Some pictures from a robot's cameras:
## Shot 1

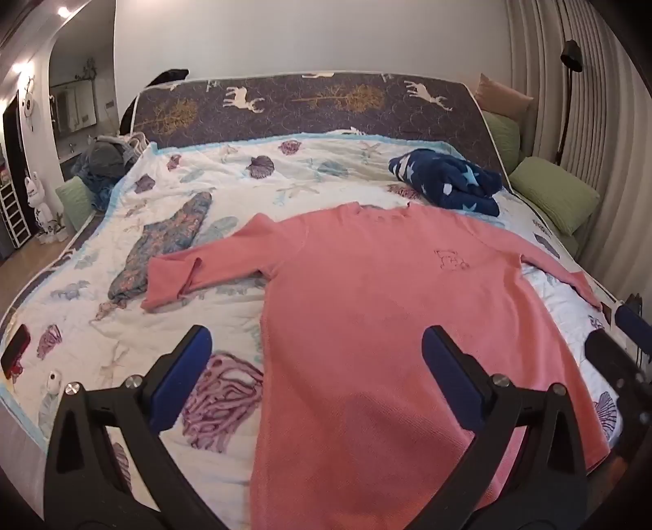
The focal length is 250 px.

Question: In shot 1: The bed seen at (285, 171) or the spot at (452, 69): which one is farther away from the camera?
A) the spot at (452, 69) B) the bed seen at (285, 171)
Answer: A)

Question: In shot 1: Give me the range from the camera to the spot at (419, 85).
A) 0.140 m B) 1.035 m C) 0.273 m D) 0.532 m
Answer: B)

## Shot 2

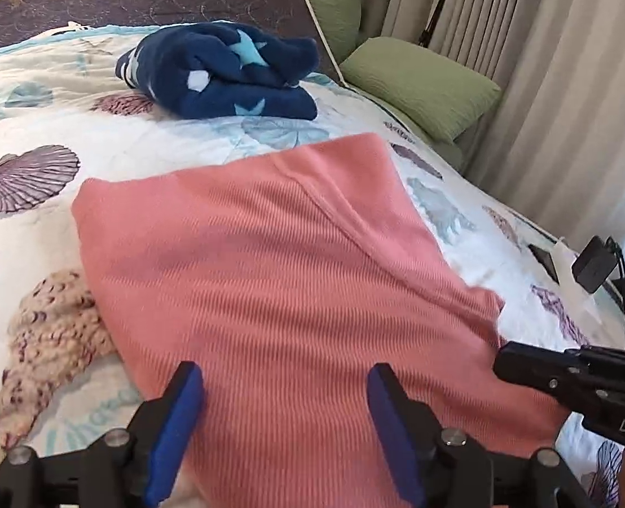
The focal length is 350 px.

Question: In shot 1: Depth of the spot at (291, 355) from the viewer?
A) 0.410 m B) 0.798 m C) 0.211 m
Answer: C)

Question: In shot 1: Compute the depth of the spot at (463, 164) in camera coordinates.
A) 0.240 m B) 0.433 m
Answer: B)

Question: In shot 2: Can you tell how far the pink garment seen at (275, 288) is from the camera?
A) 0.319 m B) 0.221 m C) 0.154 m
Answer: C)

